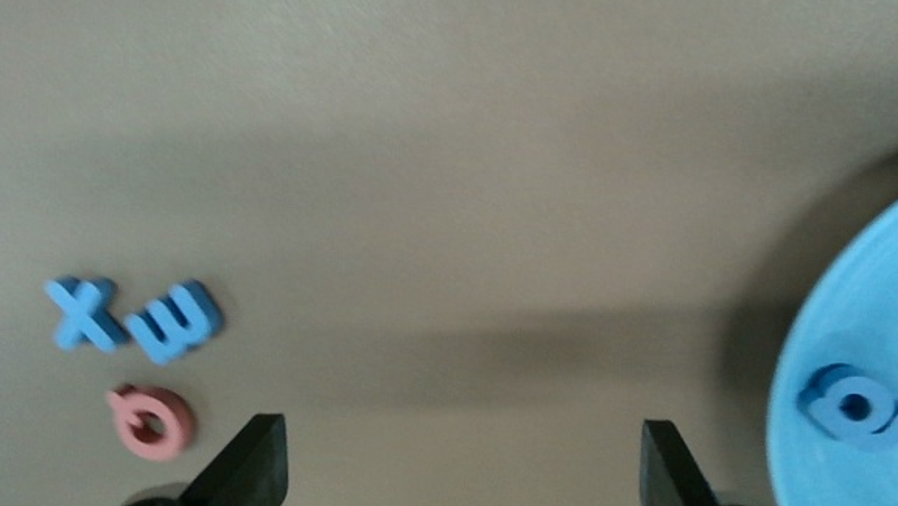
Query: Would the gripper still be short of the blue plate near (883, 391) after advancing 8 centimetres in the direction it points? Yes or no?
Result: no
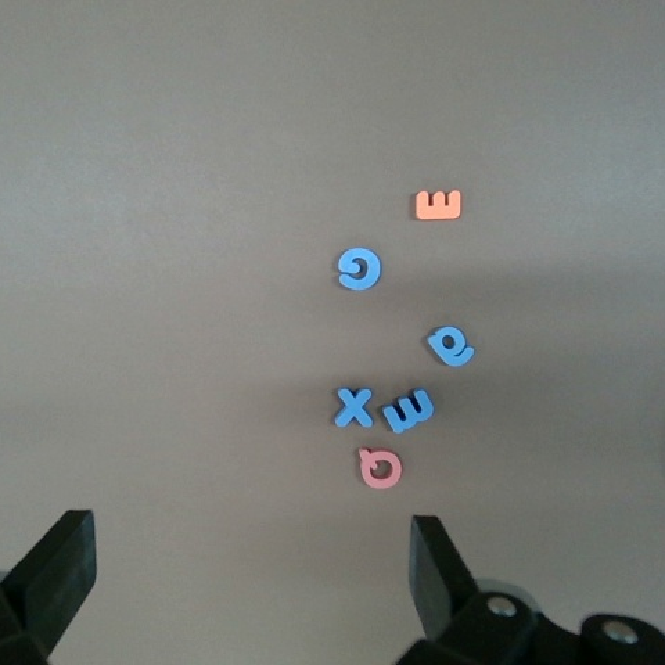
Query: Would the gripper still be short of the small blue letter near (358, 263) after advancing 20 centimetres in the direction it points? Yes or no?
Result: yes
